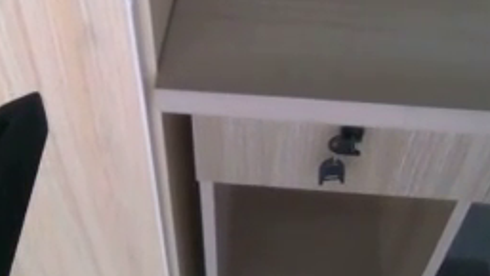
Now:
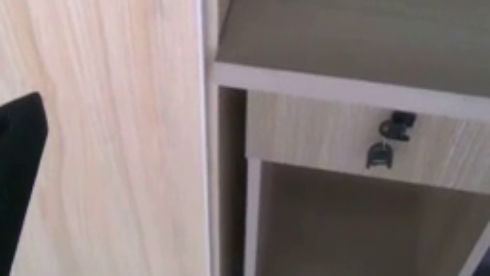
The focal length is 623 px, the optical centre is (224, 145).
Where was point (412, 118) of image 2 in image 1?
[361, 133]
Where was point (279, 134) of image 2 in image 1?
[228, 156]
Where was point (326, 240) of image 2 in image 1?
[290, 249]
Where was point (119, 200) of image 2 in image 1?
[70, 232]
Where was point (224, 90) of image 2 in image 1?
[167, 116]
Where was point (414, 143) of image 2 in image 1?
[365, 157]
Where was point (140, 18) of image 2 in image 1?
[72, 49]
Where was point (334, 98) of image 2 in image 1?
[280, 117]
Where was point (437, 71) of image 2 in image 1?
[382, 83]
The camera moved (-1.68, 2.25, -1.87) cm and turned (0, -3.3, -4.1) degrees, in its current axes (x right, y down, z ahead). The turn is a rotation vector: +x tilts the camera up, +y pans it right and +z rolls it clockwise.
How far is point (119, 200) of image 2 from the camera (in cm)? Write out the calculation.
Match in image 1: (70, 232)
Lens distortion: small
Corrected for the turn = (70, 232) rotated by (0, 3.3, 4.1) degrees = (102, 221)
Shift in y = 221 − 200 = 21 px
Pixels from centre = 221 − 145 = 76 px
Depth = (focal length × move down − pixels from centre × move ahead) / shift = (623 × 2.25 − 76 × (-1.87)) / 21 = (1401.75 − (-142.12)) / 21 = 1543.87 / 21 = 73.5 cm
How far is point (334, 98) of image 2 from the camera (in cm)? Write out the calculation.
Match in image 1: (280, 117)
Lens distortion: small
Corrected for the turn = (280, 117) rotated by (0, 3.3, 4.1) degrees = (318, 122)
Shift in y = 122 − 98 = 24 px
Pixels from centre = 122 − 145 = -23 px
Depth = (focal length × move down − pixels from centre × move ahead) / shift = (623 × 2.25 − (-23) × (-1.87)) / 24 = (1401.75 − 43.01) / 24 = 1358.74 / 24 = 56.6 cm
